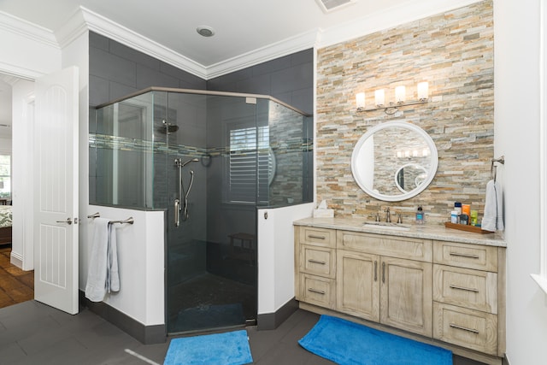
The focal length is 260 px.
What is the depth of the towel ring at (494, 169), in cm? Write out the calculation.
Edges: (503, 155), (491, 179)
True span ~ 21.7 cm
Apparent span = sqrt((503 - 491)**2 + (179 - 155)**2) = 27 px
Depth = focal length * true span / apparent span = 260 * 21.7 / 27 = 209.0 cm
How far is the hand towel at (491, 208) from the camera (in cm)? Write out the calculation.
Edges: (492, 179), (492, 231)
True span ~ 37.7 cm
Apparent span = 231 - 179 = 52 px
Depth = focal length * true span / apparent span = 260 * 37.7 / 52 = 188.5 cm
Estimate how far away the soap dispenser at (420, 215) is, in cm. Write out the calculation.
Edges: (419, 205), (419, 223)
True span ~ 17.1 cm
Apparent span = 223 - 205 = 18 px
Depth = focal length * true span / apparent span = 260 * 17.1 / 18 = 247.0 cm
